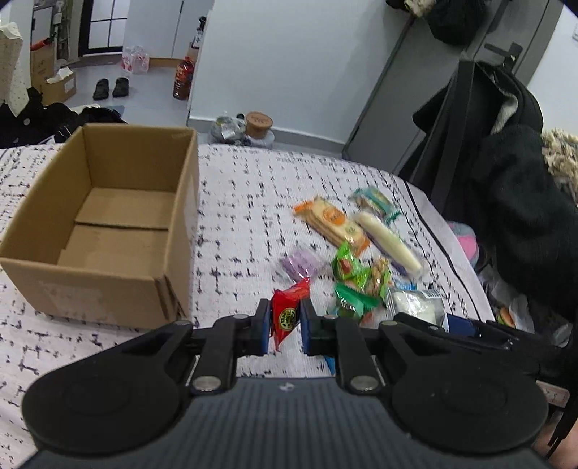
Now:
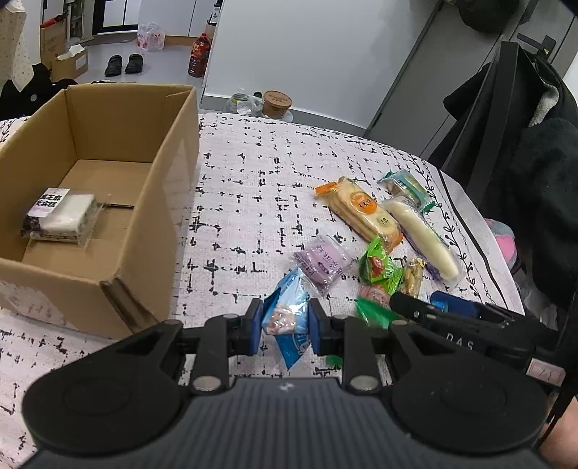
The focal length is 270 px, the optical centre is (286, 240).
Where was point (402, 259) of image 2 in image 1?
[369, 260]
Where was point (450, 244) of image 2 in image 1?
[414, 246]
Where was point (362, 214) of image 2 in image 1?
[333, 226]
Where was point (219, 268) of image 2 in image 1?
[221, 273]
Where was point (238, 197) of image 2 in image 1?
[232, 218]
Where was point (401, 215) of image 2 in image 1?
[368, 224]
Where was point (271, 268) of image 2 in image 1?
[261, 272]
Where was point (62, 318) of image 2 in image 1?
[105, 315]
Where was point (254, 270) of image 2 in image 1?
[248, 274]
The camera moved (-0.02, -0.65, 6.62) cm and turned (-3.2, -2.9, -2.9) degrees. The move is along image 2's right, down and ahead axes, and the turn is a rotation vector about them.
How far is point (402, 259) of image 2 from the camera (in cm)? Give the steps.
Same point in image 1: (369, 260)
Lens distortion: too large to triangulate
Depth by eye ≈ 27.4 cm
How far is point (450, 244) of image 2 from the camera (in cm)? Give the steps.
Same point in image 1: (414, 246)
Lens distortion: too large to triangulate
Depth by eye ≈ 31.5 cm
